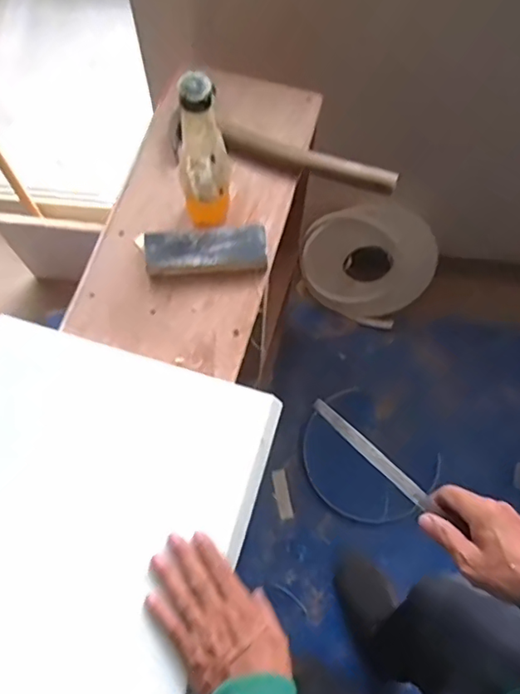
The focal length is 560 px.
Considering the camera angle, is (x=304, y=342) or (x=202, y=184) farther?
(x=304, y=342)

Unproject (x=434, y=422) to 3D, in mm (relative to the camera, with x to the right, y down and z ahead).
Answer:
(485, 210, 1546)

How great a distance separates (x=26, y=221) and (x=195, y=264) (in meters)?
0.775

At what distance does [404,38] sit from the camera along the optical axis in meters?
1.271

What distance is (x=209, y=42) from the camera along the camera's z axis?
107.3 cm

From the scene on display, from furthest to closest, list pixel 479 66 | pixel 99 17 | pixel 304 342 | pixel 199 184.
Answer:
pixel 99 17 > pixel 304 342 > pixel 479 66 > pixel 199 184

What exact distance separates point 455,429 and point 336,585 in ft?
1.825

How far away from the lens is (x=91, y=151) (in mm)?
1757

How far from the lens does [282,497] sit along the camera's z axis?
53.14 inches

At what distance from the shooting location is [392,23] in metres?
1.256

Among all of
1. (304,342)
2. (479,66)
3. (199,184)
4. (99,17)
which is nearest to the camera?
(199,184)

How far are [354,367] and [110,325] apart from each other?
39.21 inches

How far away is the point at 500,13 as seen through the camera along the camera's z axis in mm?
1116

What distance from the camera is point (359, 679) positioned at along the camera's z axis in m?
1.162

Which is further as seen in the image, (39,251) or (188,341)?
(39,251)

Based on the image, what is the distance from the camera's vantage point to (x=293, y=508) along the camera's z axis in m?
1.346

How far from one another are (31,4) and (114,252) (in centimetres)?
131.2

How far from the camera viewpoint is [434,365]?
1.536m

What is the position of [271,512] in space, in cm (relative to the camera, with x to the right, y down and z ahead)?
(2.7, 39.9, 133.9)

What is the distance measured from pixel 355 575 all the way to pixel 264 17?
134.3 cm

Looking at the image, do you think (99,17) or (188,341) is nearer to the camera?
(188,341)

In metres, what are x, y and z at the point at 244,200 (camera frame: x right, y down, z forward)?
(-0.019, -0.183, 0.710)

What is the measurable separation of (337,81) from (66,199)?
31.59 inches
